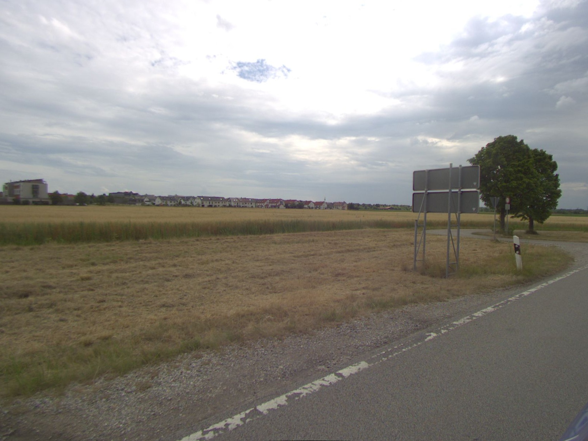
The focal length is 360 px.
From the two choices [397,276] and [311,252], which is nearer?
[397,276]

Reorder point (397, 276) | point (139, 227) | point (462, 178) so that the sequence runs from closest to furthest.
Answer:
point (397, 276)
point (462, 178)
point (139, 227)

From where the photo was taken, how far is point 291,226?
84.2ft

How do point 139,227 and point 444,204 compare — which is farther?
point 139,227

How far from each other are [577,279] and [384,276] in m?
4.51

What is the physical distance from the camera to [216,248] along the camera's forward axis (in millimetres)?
14246

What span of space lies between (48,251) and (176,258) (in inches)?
182

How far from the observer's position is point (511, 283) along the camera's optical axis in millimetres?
7809

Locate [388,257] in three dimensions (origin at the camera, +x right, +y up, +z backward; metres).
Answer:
(3.41, -1.26, -12.97)

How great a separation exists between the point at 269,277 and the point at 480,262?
688 cm

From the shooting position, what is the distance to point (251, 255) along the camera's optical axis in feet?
41.9

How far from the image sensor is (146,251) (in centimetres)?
1344

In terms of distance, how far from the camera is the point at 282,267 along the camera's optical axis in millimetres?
10572

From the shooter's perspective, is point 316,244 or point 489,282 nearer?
point 489,282

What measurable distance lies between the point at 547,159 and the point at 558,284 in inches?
1314

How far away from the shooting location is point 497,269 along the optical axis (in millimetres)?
9463

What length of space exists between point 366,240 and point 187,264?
1138 cm

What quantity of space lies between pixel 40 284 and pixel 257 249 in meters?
7.65

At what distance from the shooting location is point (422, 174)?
10873 millimetres

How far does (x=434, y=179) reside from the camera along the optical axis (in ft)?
34.5

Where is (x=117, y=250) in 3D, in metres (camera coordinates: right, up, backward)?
(-6.26, -1.01, -13.31)

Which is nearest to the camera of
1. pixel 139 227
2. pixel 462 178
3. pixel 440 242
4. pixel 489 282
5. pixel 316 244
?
pixel 489 282

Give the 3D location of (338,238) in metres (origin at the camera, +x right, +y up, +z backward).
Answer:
(2.43, -0.95, -19.83)
